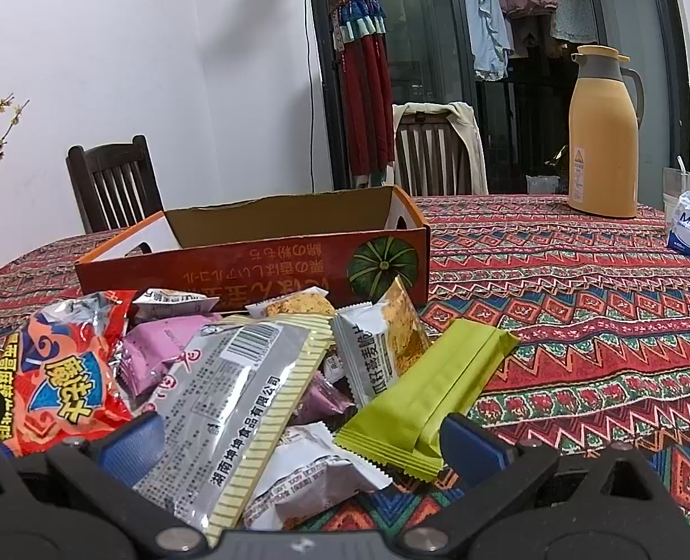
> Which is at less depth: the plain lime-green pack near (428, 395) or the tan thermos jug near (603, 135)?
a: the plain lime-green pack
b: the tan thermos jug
a
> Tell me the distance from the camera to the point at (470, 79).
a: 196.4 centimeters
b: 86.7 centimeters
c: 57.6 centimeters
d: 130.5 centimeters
a
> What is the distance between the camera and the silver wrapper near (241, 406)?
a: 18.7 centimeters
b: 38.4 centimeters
a
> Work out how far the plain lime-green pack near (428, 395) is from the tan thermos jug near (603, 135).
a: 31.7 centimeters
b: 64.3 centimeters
b
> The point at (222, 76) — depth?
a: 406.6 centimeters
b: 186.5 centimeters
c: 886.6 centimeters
b
